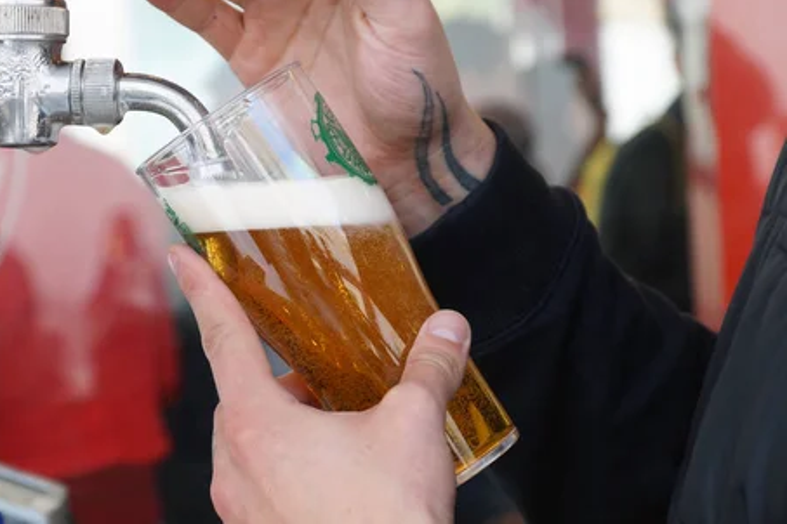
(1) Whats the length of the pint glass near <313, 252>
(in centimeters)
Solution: Roughly 15.1 centimeters at its longest.
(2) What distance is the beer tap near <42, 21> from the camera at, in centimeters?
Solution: 69.0 centimeters.
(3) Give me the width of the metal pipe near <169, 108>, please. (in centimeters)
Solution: Maybe 1.2 centimeters.
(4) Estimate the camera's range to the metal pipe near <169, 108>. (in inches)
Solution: Roughly 27.6 inches from the viewpoint.
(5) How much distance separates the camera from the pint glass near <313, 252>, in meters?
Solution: It's 0.694 meters away.
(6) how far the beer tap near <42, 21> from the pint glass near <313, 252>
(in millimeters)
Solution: Looks like 119 millimeters.
